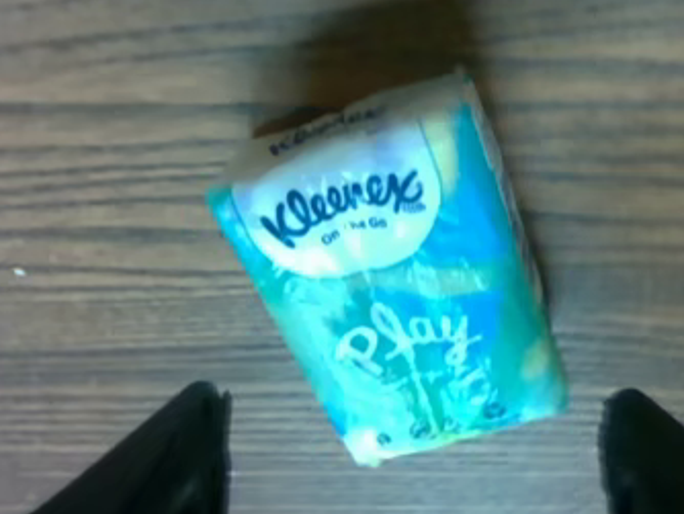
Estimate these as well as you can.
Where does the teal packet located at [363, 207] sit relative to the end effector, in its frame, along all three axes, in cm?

Shift 1.3 cm left, 1.7 cm up and 3.4 cm forward.

